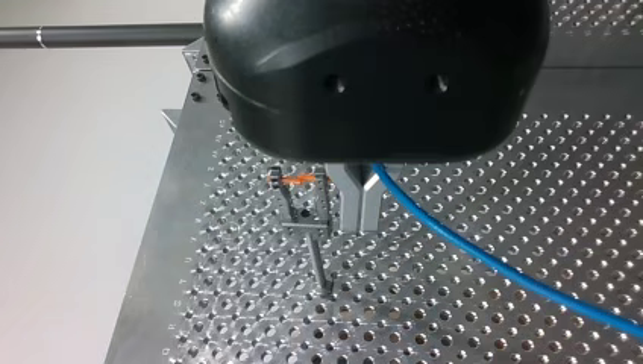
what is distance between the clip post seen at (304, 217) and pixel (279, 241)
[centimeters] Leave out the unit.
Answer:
13.6
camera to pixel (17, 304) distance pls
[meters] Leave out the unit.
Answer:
0.432
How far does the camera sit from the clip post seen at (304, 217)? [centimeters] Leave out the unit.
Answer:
28.7
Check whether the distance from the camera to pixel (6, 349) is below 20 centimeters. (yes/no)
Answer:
No.
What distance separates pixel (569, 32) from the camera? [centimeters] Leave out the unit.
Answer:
52.5
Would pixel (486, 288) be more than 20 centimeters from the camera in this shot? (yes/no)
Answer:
Yes.
